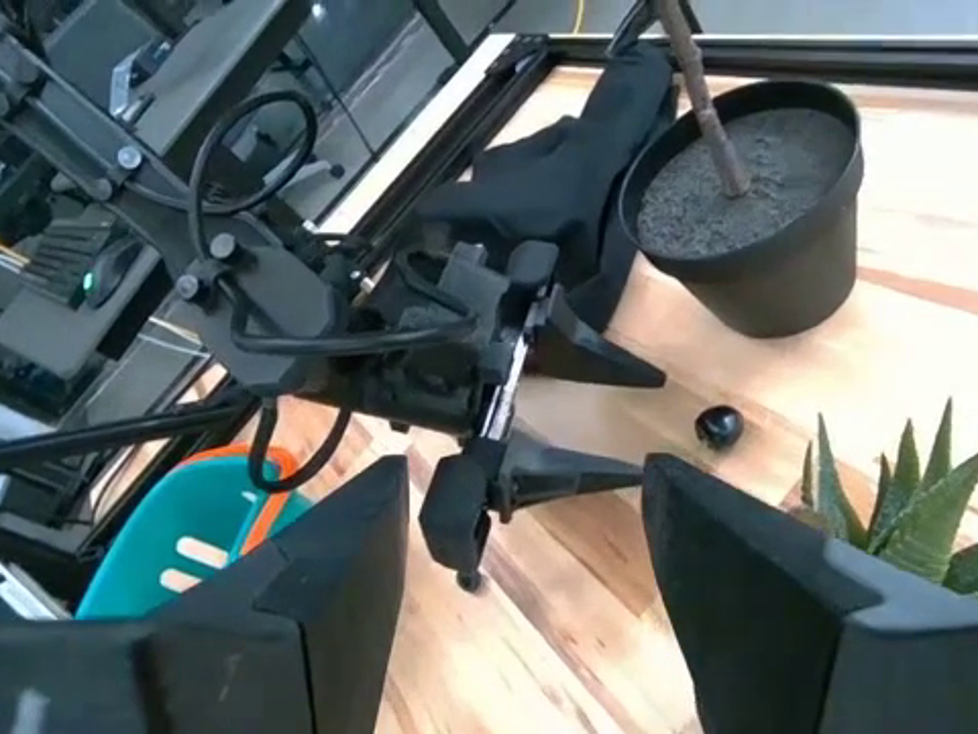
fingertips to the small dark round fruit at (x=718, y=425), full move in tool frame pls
12.1 cm to the right, then 9.6 cm down, then 22.3 cm forward
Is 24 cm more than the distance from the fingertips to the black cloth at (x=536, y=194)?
no
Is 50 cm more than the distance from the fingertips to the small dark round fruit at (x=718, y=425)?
yes
